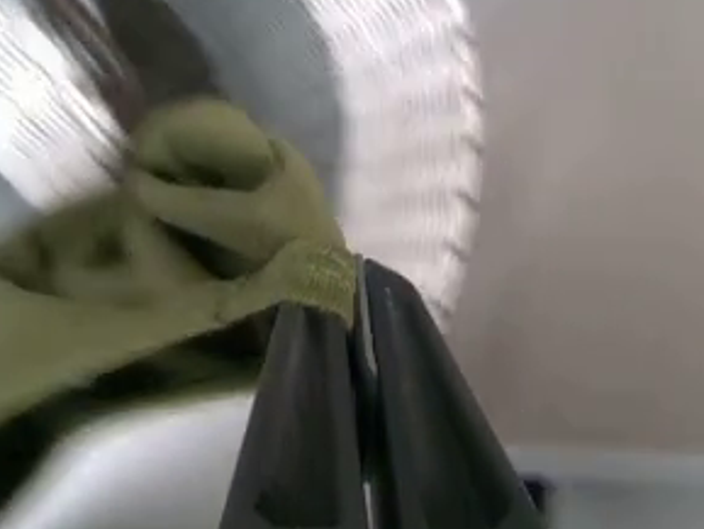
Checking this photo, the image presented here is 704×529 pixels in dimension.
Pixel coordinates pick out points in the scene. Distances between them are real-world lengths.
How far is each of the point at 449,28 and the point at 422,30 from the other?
2.6 centimetres

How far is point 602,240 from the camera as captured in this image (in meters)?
1.062

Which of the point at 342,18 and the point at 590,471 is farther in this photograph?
the point at 590,471

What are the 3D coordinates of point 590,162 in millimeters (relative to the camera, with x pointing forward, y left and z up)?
(1112, -321, 138)

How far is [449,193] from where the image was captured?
0.610m

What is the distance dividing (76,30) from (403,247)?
320mm

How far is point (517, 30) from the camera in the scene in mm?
1277

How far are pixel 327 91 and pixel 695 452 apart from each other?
56.9 cm

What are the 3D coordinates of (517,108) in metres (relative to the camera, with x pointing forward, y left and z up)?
(1.223, -0.245, 0.233)

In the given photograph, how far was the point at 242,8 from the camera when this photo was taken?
2.402 feet

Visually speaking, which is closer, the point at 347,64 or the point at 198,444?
the point at 347,64

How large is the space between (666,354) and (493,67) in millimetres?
535

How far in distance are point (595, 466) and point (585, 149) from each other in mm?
433

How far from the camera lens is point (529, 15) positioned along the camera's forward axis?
1.270 meters

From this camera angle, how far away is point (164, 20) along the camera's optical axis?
78.7cm

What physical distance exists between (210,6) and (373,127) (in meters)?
0.209

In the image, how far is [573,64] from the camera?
3.898 feet

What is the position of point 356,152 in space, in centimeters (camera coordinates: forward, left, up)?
(69.7, -0.3, 9.7)

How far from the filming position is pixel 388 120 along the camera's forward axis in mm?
669

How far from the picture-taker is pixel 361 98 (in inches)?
27.14
